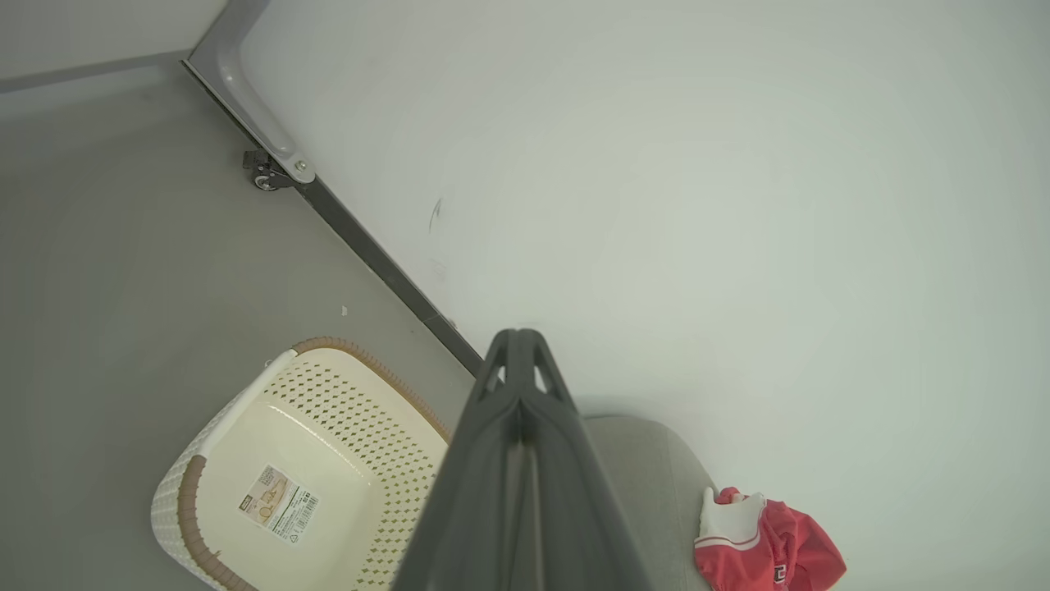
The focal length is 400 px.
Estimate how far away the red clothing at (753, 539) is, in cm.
52.3
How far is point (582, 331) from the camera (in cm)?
71.4
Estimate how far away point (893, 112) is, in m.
0.450
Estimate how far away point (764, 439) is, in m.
0.803
